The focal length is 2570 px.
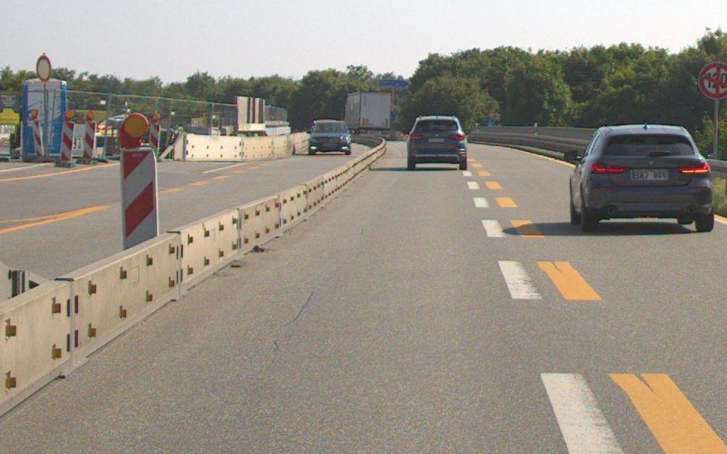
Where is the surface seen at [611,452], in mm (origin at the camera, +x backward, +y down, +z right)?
(-11737, 1027, 1133)

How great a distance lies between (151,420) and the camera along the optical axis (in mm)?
12798

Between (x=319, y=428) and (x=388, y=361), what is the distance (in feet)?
10.8

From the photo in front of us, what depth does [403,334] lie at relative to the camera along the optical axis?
1771 centimetres

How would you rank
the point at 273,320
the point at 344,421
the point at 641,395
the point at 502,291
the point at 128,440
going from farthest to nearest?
the point at 502,291
the point at 273,320
the point at 641,395
the point at 344,421
the point at 128,440

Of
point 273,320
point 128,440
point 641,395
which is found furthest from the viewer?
point 273,320

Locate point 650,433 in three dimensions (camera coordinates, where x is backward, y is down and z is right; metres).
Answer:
(-12.44, 1.00, 1.39)

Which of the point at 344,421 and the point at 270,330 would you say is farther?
the point at 270,330

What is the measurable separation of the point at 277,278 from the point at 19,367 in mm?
11281

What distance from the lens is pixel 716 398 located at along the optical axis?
14.0 metres

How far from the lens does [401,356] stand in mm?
16298

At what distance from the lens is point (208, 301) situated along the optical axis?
67.7ft

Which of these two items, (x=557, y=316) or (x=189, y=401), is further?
(x=557, y=316)

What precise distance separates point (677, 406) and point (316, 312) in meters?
6.50

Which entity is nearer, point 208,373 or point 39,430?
point 39,430

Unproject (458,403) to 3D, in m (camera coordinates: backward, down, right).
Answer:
(-13.74, 0.94, 0.51)

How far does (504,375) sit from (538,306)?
5218 millimetres

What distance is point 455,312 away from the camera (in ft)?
64.8

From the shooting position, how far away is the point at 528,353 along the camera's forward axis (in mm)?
16518

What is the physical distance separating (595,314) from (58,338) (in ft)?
21.6

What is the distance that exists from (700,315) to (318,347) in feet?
13.1

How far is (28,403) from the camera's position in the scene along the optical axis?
13046 millimetres

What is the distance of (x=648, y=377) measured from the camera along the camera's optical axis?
1497cm
